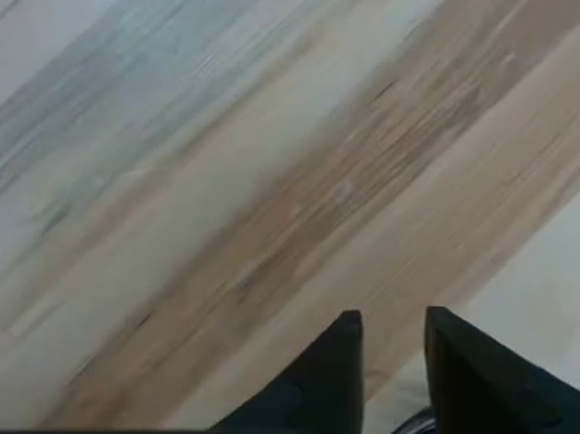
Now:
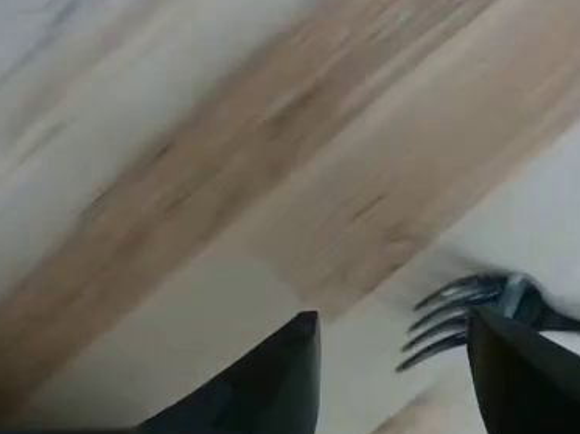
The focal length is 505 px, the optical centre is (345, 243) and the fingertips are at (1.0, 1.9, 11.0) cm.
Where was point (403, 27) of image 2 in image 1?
[347, 199]
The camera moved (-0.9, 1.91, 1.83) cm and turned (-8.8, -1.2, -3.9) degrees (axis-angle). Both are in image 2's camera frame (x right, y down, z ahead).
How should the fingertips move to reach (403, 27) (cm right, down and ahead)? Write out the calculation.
Same point in image 1: (347, 199)
Lens distortion: small
With the camera's turn undone = (347, 199) rotated by (8.8, 1.2, 3.9) degrees = (364, 120)
Shift in y = 120 - 27 = 93 px
Pixels from centre = 120 - 243 = -123 px
Depth = (focal length * move down - pixels from centre * move ahead) / shift = (505 * 1.91 - (-123) * 1.83) / 93 = (964.55 - (-225.09)) / 93 = 1189.64 / 93 = 12.8 cm
Right of the camera = (x - centre x) * depth / focal length = (403 - 345) * 12.8 / 505 = 1.5 cm
Down from the camera = (y - centre y) * depth / focal length = (27 - 243) * 12.8 / 505 = -5.5 cm
Offset = (right, down, depth) - fingertips = (1.5, -5.5, 12.8) - (1.0, 1.9, 11.0) = (0.5, -7.4, 1.8) cm
Between the fingers? no
